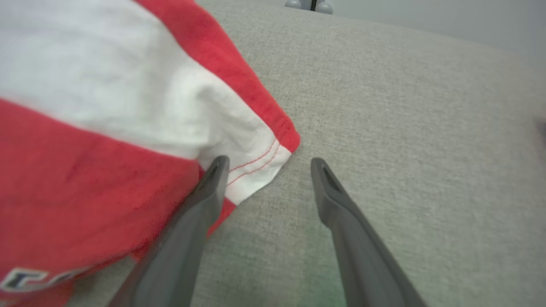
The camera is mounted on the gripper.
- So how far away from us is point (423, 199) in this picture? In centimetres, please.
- approx. 10.9 centimetres
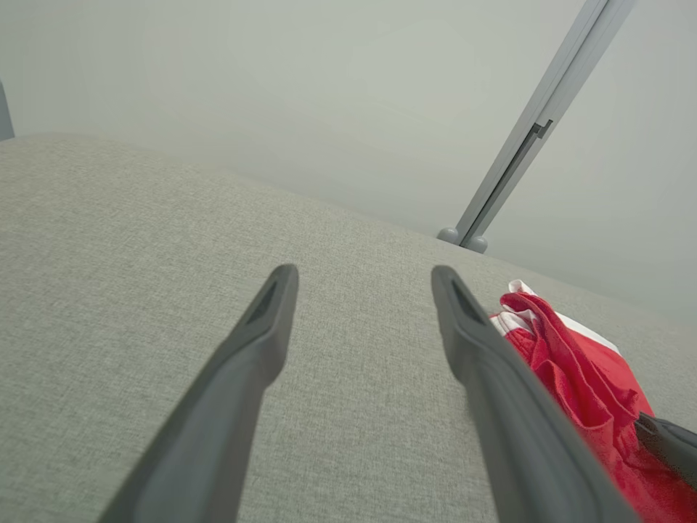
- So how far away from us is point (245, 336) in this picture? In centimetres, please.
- approx. 7.8 centimetres
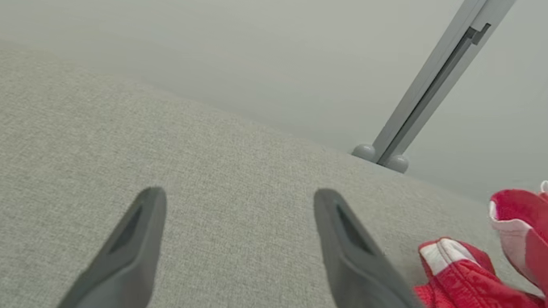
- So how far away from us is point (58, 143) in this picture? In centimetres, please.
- approx. 29.7 centimetres
